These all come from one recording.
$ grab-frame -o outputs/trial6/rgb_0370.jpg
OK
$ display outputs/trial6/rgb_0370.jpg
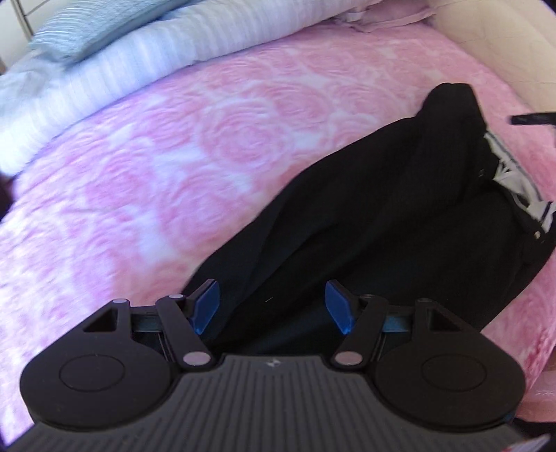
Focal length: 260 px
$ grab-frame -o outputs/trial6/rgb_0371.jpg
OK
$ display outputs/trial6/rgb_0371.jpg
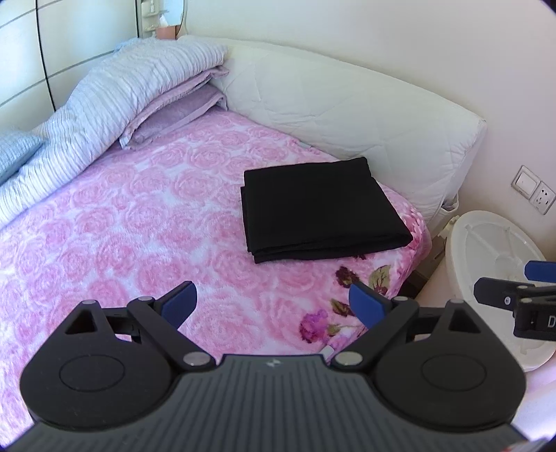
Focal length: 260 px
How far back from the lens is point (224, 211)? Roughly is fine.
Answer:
585 mm
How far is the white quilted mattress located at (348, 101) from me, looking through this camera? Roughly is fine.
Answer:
619 mm
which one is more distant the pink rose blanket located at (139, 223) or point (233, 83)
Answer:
Point (233, 83)
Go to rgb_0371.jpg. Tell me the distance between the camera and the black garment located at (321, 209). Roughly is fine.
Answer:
530 mm
